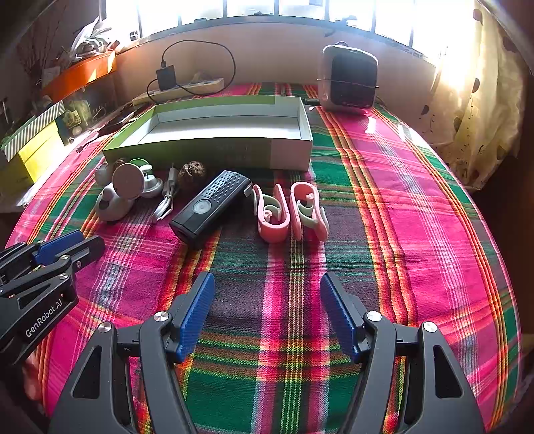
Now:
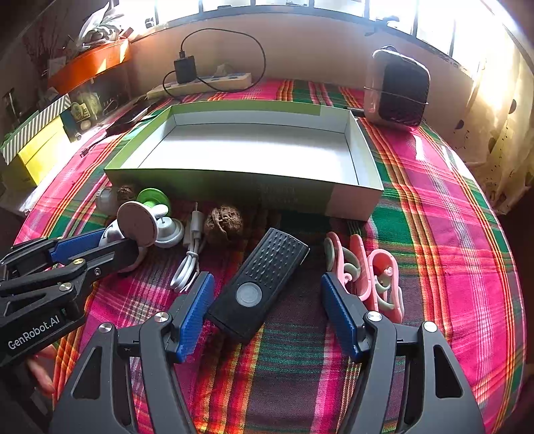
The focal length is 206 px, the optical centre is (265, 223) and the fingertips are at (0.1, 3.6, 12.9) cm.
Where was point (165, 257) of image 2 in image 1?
[147, 206]
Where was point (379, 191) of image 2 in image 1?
[309, 141]
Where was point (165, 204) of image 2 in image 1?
[150, 166]
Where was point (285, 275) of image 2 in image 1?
[230, 195]
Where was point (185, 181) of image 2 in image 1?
[165, 151]
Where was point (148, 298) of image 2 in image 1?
[132, 232]
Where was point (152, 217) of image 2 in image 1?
[140, 172]
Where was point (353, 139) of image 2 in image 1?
[301, 118]
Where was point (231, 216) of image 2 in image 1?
[196, 165]
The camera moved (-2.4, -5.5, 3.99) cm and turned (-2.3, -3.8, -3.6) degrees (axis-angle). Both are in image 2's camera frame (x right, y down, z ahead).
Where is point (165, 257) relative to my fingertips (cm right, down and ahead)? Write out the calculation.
Same point in image 1: (147, 206)
Lens distortion: too large to triangulate
Depth: about 13.4 cm
Right of the camera: about -7.2 cm
Down from the camera: about 2.4 cm
From the fingertips = (right, down, depth) - fingertips = (-7.2, 2.4, 13.4) - (0.1, 3.6, 12.9) = (-7.3, -1.2, 0.5) cm
If I closed now, would that point be between the fingertips? no
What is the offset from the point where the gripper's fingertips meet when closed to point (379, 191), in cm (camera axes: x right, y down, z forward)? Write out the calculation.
Same point in image 1: (309, 141)
Lens distortion: large, but it has little effect on this depth
Corrected for the turn = (309, 141) rotated by (2.3, 3.8, 3.6) degrees = (330, 133)
Parallax in y = 133 - 191 = -58 px
Pixels from centre = 133 - 223 = -90 px
Depth = (focal length * move down - pixels from centre * move ahead) / parallax = (206 * (-5.5) - (-90) * 3.99) / (-58) = (-1133 - (-359.1)) / (-58) = -773.9 / (-58) = 13.3 cm
Right of the camera: about 8.4 cm
Down from the camera: about -2.4 cm
From the fingertips = (right, down, depth) - fingertips = (8.4, -2.4, 13.3) - (0.1, 3.6, 12.9) = (8.3, -6.0, 0.4) cm
If I closed now, would that point be between the fingertips? no
